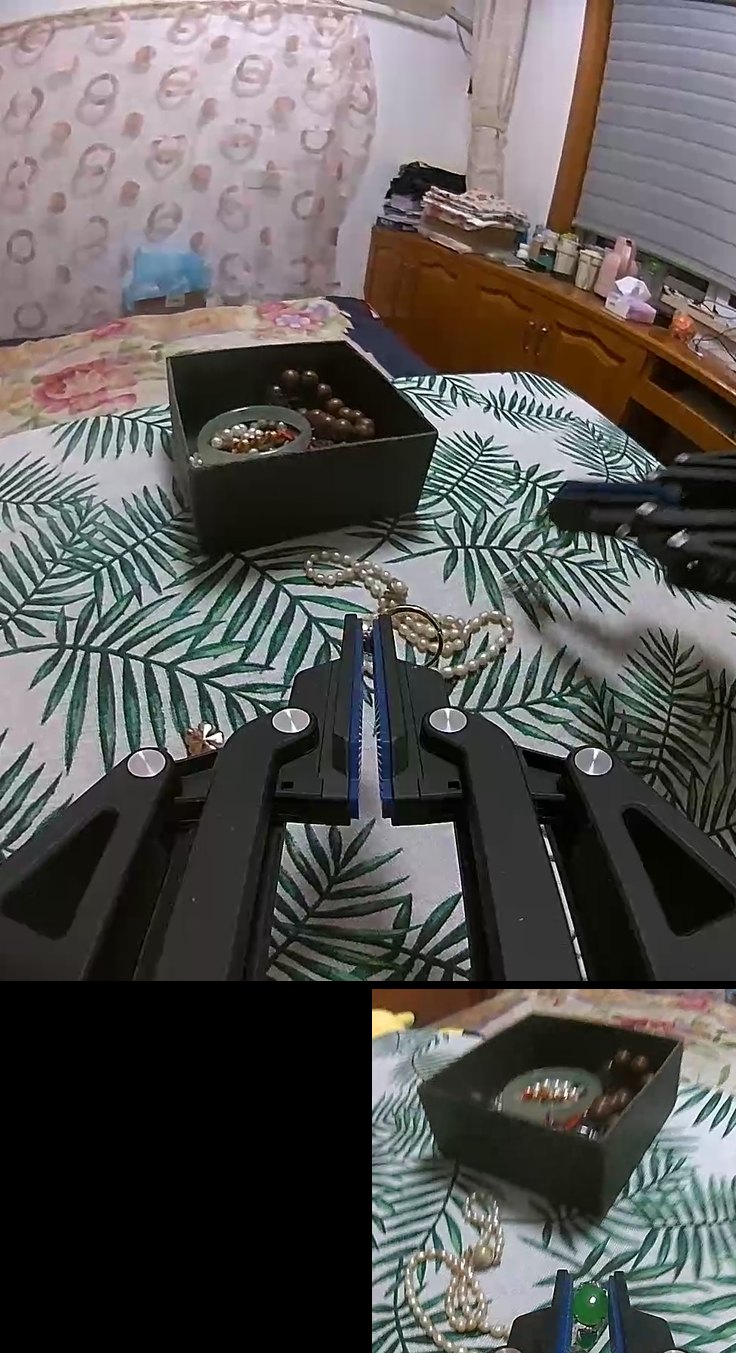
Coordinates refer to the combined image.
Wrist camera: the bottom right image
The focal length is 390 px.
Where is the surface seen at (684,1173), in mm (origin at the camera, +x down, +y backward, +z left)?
(1, -231, -81)

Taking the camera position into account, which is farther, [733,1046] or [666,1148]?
[733,1046]

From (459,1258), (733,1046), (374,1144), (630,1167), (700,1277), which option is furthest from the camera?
(733,1046)

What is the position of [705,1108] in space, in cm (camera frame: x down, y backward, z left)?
(-4.9, -27.9, -11.5)

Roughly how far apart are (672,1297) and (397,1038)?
0.440 meters

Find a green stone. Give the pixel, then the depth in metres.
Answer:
(590, 1304), 0.117 metres

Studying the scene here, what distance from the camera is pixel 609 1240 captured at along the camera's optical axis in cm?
20.1

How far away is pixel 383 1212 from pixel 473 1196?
0.062 m

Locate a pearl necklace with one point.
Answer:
[461, 1286]

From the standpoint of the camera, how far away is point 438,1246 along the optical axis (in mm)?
209

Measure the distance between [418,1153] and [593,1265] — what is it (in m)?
0.155

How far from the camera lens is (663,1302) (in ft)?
0.563

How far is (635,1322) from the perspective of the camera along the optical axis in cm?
9.5

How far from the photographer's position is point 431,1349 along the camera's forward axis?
0.541 ft

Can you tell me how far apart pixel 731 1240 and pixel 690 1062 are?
0.838 m

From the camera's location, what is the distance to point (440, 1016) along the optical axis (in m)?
1.249

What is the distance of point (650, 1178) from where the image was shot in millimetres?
231

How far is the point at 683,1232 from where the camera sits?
199 mm

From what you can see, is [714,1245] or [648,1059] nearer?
[714,1245]

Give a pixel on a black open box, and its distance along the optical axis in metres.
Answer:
(529, 1154), 0.206 metres
